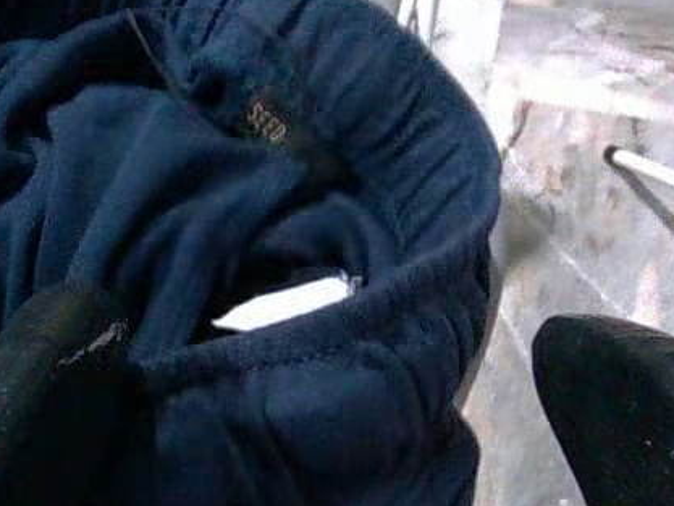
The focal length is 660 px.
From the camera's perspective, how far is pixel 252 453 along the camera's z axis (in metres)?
0.093

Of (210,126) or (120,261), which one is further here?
(210,126)

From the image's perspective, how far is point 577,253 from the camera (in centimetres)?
101.4

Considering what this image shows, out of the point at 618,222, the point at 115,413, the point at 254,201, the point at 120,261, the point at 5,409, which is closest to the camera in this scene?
the point at 5,409

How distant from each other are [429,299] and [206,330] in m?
0.042

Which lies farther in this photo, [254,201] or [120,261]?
[254,201]

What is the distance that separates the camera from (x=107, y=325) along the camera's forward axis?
0.085 m

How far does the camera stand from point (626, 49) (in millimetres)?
1344

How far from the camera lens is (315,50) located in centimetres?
18.1

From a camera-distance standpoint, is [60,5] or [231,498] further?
[60,5]

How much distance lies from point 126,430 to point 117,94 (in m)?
0.102

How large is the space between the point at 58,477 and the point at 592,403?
2.66 inches

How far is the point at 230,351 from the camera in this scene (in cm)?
9.6

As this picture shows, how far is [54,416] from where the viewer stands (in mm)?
69

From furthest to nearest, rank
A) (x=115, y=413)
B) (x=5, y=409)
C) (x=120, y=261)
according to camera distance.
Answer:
(x=120, y=261), (x=115, y=413), (x=5, y=409)

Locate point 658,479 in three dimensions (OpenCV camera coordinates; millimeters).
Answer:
(35, 25, 73)

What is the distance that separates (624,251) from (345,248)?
0.960m

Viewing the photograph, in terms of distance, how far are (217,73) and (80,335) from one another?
11.8 cm

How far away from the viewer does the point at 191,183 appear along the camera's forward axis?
0.509 ft

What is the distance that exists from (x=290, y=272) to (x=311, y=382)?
5.9 cm

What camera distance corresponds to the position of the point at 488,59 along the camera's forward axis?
132.5 cm

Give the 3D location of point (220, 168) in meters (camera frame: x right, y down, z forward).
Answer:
(-0.029, -0.021, 0.163)

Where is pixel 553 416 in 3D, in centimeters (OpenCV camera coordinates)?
(3.3, 2.5, 10.0)
